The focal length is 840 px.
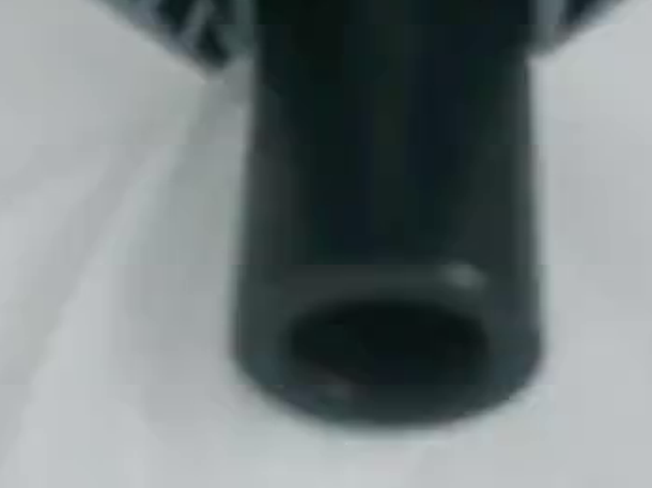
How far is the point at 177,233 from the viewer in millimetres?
150

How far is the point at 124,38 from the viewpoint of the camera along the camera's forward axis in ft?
0.44

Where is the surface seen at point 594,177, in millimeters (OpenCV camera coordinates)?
(42, -10, 132)

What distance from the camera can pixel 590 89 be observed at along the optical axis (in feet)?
0.43

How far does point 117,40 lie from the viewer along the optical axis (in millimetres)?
134

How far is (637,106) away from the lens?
131 millimetres

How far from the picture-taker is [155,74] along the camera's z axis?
0.443 feet

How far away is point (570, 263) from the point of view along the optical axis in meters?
0.14

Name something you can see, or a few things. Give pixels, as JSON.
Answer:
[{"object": "held sleeve", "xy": [389, 224]}]

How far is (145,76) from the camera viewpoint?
136 mm
